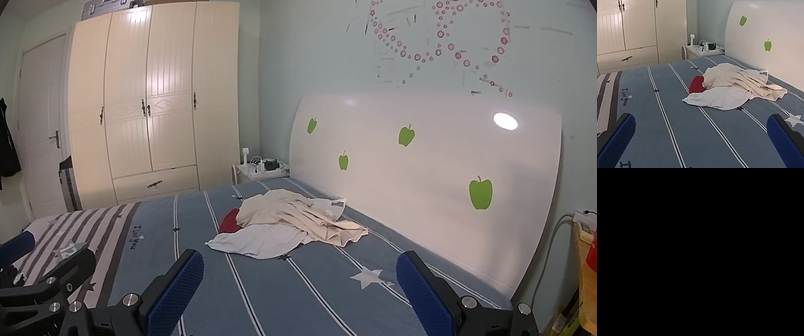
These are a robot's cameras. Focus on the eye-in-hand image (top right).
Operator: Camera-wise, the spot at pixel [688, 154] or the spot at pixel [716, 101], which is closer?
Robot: the spot at pixel [688, 154]
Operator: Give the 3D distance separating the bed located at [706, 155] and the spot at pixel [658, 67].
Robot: approx. 0.831m
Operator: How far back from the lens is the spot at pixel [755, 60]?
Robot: approx. 1.117m
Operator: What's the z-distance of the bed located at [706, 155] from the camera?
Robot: approx. 0.481m
